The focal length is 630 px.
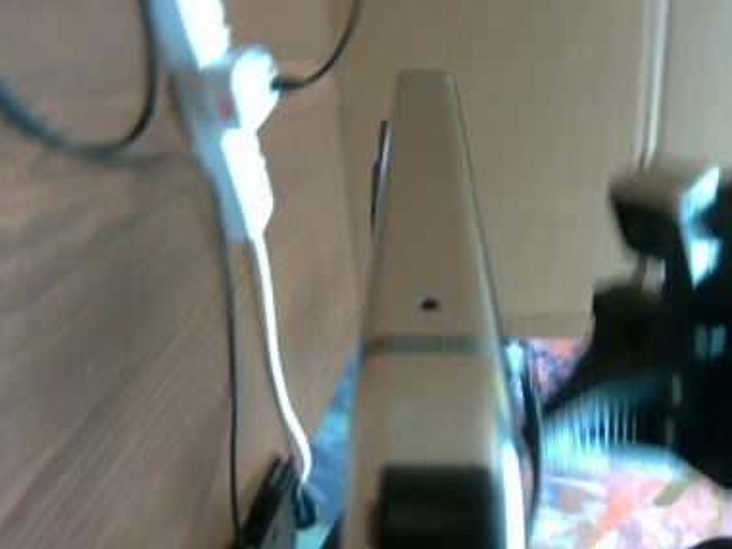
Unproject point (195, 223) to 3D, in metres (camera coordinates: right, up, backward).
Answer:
(-0.127, 0.038, -0.484)

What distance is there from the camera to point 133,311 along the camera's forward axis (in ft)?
1.328

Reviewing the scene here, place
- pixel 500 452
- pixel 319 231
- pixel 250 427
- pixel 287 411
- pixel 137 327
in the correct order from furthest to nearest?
pixel 319 231 → pixel 287 411 → pixel 250 427 → pixel 137 327 → pixel 500 452

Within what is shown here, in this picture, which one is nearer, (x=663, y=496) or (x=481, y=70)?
(x=481, y=70)

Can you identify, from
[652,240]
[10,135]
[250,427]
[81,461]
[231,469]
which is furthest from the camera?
[250,427]

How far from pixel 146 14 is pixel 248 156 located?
0.426ft

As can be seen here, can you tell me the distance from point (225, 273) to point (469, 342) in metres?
0.474

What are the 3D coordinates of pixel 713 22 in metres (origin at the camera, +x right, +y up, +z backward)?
(0.448, 0.326, -0.763)

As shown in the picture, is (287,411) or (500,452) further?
(287,411)

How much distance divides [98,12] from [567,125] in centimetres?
64.6

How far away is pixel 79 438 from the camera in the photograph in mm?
353

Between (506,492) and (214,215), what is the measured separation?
477 mm

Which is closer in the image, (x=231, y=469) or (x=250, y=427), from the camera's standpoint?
(x=231, y=469)

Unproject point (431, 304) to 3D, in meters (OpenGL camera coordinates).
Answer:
(0.009, -0.004, -0.080)

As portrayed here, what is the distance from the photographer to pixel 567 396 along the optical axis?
24.7 cm

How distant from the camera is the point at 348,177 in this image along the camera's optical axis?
3.084ft

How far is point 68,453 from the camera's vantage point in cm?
34.4

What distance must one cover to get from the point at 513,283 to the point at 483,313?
903mm

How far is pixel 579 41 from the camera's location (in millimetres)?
806

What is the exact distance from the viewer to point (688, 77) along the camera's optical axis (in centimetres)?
79.4

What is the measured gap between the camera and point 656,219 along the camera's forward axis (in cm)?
24.3

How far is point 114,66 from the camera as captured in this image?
1.280ft

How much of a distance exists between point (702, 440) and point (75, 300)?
0.321 m
